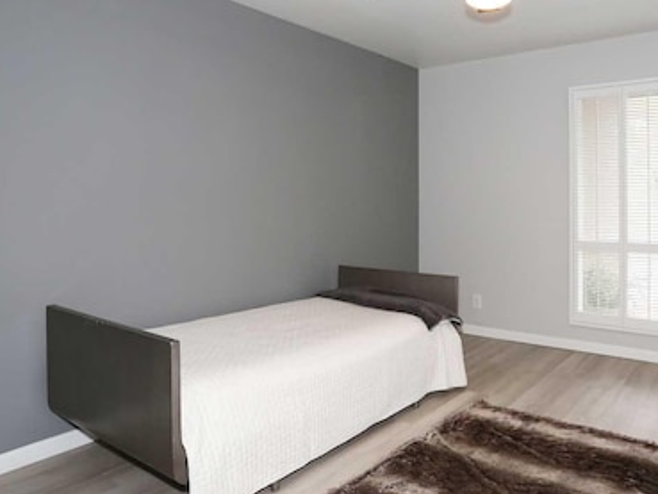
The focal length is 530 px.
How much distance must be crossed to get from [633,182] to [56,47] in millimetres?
3980

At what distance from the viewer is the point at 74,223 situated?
2.98 metres

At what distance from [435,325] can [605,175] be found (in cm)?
201

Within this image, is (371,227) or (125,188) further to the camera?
(371,227)

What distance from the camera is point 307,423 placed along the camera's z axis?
2580 mm

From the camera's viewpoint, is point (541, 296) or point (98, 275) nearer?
point (98, 275)

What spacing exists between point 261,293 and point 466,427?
1691mm

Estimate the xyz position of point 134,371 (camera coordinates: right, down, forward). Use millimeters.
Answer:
(-757, 487, 2318)

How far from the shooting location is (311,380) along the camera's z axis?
260 cm

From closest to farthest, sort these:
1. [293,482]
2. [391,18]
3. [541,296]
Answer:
[293,482], [391,18], [541,296]

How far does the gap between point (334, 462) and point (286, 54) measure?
9.09ft

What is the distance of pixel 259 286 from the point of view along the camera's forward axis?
3.88 meters

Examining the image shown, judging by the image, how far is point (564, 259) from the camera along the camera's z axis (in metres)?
4.30

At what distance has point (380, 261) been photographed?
15.8 ft

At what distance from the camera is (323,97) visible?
4.19 m

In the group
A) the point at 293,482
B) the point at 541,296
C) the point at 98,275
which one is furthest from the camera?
the point at 541,296

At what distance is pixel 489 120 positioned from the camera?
4671 millimetres

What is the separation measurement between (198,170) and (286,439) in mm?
1777

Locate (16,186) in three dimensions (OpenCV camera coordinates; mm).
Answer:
(-1476, -310, 2786)

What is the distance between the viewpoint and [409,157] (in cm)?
509

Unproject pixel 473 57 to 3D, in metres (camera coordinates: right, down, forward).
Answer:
(1.35, -1.77, 4.63)

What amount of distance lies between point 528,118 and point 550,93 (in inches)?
11.1

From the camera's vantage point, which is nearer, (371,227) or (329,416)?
(329,416)
